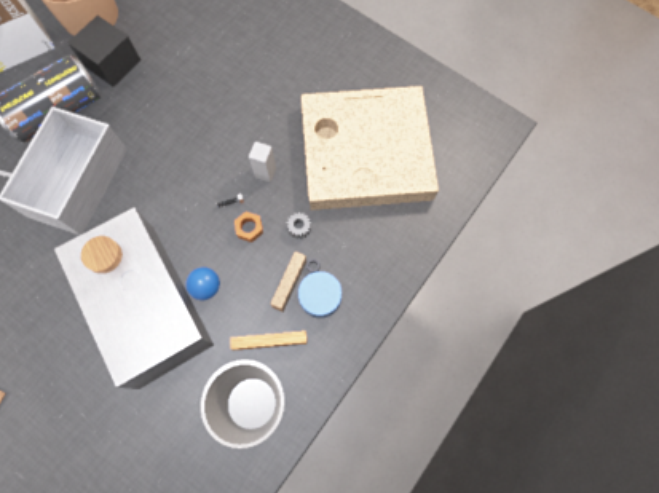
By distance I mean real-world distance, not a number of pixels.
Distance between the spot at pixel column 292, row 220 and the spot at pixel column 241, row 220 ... 6.4 cm
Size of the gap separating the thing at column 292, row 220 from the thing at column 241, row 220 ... 3.1 cm
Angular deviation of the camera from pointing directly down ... 16°
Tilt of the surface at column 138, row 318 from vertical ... 90°
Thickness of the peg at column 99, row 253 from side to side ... 4.0 cm
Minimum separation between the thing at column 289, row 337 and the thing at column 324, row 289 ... 2.1 cm
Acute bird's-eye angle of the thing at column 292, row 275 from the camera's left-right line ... 66°
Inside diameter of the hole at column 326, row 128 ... 3.2 cm
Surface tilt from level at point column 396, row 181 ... 0°
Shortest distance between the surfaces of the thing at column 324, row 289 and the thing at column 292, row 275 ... 0.8 cm
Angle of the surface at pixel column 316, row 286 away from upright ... 90°
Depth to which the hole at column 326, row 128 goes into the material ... 2.8 cm
